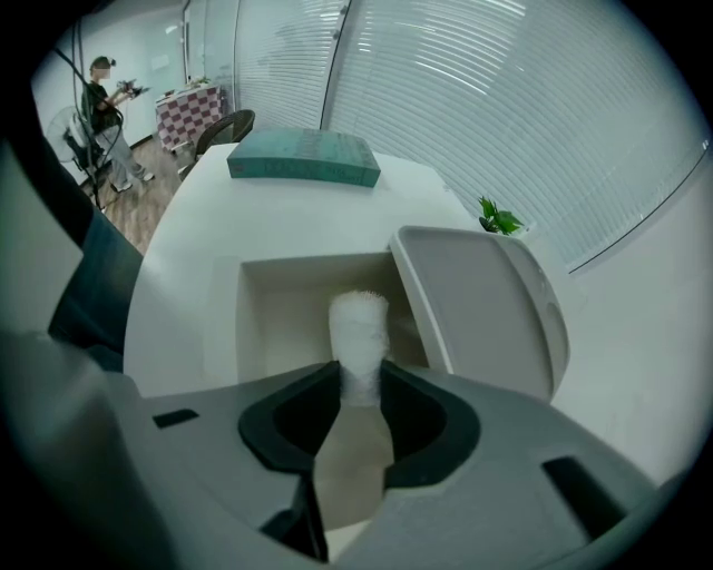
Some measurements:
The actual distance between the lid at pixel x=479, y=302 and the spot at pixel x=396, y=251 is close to 3.0 in.
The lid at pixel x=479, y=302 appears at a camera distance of 4.4 in.
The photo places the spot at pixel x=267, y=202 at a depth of 8.1 in.
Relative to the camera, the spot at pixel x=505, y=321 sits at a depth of 4.4 in.
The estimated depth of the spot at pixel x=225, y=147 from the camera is 9.9 in.
